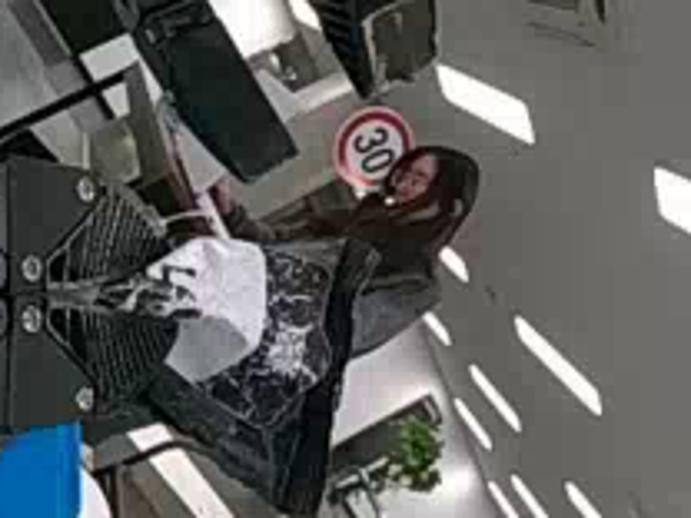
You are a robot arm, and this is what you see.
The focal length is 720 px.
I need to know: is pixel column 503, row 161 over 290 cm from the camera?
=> Yes
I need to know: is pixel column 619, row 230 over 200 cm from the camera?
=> Yes
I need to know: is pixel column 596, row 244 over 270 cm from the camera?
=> Yes
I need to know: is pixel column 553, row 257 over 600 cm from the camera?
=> No
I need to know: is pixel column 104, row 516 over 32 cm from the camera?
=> Yes
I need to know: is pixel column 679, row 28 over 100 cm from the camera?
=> Yes
